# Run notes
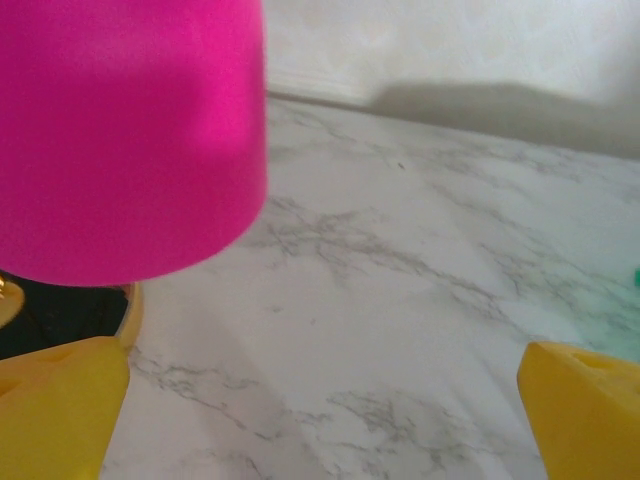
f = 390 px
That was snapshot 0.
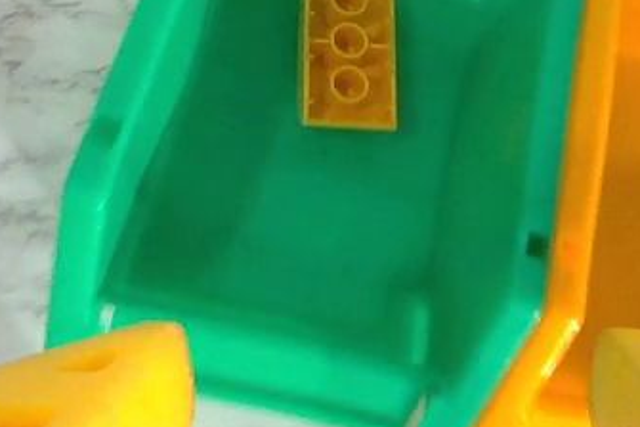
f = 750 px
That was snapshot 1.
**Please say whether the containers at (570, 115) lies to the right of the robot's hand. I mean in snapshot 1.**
yep

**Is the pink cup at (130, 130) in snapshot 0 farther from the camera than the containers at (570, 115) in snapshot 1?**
nope

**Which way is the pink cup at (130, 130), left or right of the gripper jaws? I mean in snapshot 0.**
left

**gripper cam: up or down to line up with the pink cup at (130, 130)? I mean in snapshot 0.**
up

